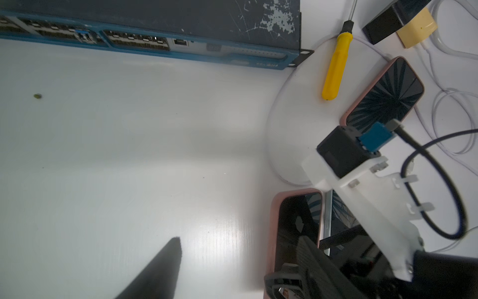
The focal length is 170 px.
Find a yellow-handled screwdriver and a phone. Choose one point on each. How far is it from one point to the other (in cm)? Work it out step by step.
Yellow-handled screwdriver: pixel (341, 54), depth ≈ 23.5 cm
Phone: pixel (395, 90), depth ≈ 25.8 cm
Offset across the image ≈ 10.7 cm
Depth offset = 25.8 − 23.5 = 2.3 cm
Straight-line distance = √(offset across the image² + depth offset²) = √(10.7² + 2.3²) = 10.9 cm
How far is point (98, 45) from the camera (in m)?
0.181
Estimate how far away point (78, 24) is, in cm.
15.0
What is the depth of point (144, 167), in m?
0.195
